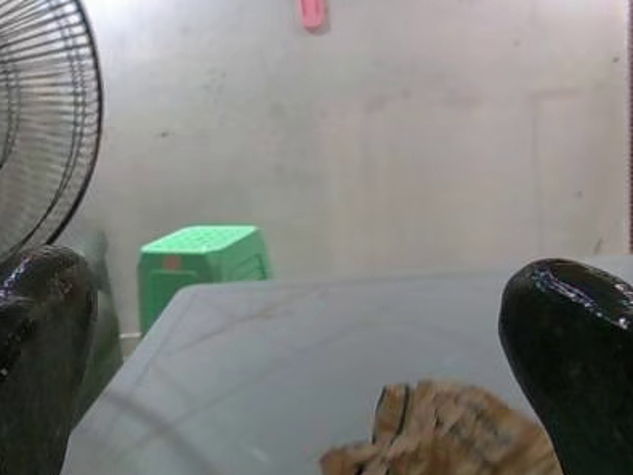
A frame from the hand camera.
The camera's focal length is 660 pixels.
What's the z-distance of pixel [449, 464] from the camera? Answer: 34.2 centimeters.
Find the depth of pixel [547, 376]. Answer: 9.4 centimeters.
Given the wrapper located at [452, 467] and pixel [223, 373], return the one farther from the camera. Answer: Pixel [223, 373].
